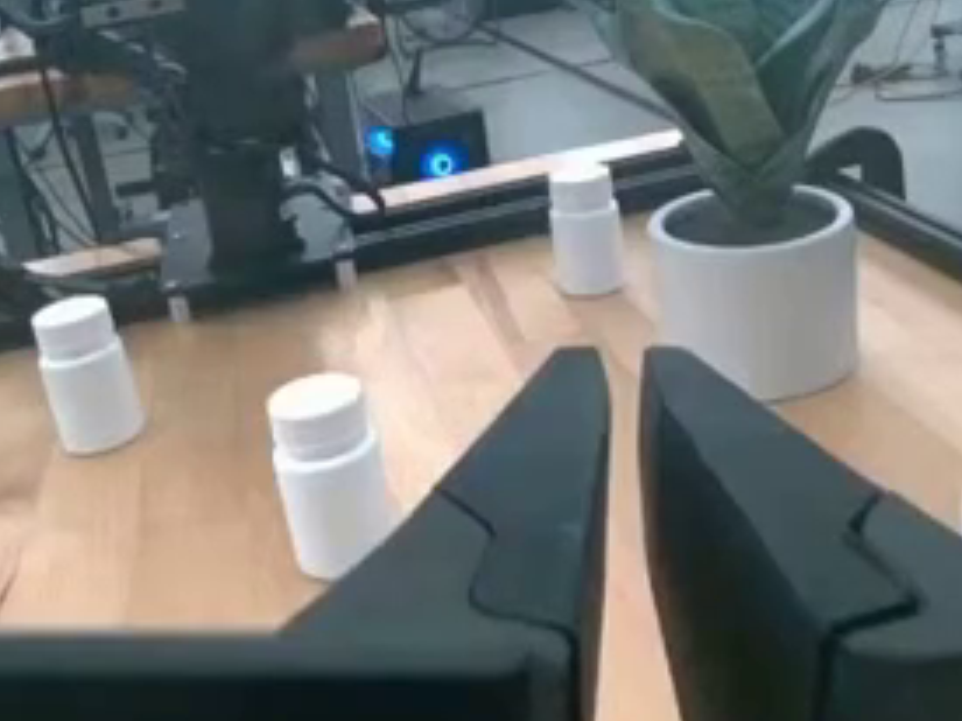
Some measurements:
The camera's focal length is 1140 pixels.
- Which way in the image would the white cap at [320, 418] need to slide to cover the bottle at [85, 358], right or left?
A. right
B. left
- B. left
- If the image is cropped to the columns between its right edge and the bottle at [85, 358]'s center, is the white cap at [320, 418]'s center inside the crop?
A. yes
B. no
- A. yes
